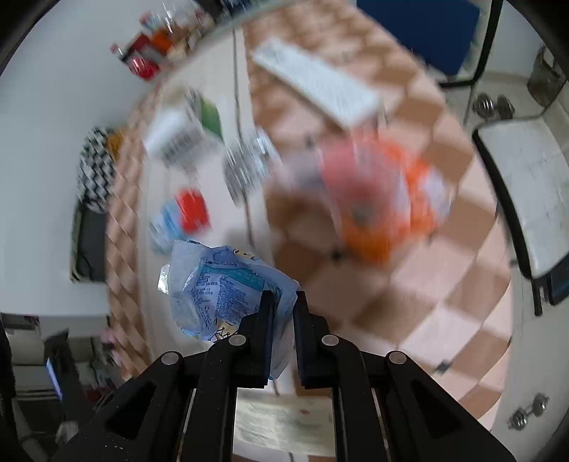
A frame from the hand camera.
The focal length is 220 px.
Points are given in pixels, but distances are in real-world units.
distance between the spot at (177, 387) and the spot at (137, 176): 0.454 metres
front-most of the spot at (369, 344), the spot at (187, 95): The spot at (369, 344)
the spot at (177, 387) or the spot at (110, 259) in front: The spot at (177, 387)
